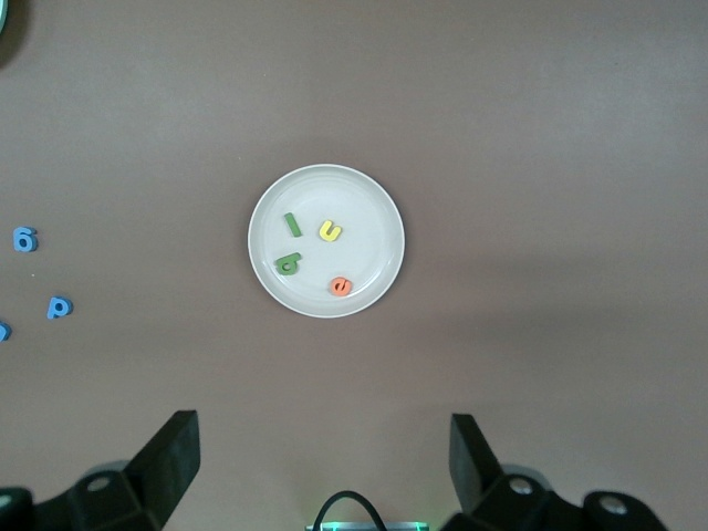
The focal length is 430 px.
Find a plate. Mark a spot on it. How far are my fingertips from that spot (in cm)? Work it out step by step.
Where the fingertips would meet: at (328, 423), depth: about 16.4 cm
Plate: at (325, 229), depth: about 55.9 cm
Ahead = object depth - fingertip depth = 55.9 - 16.4 = 39.5 cm
Right of the fingertips: about -3.0 cm
Down from the fingertips: about -10.9 cm
Distance = sqrt(ahead^2 + right^2 + down^2) = sqrt(39.5^2 + (-3.0)^2 + (-10.9)^2) = 41.1 cm
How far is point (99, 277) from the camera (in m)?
0.579
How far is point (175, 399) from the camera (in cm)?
62.1
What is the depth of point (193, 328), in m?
0.596
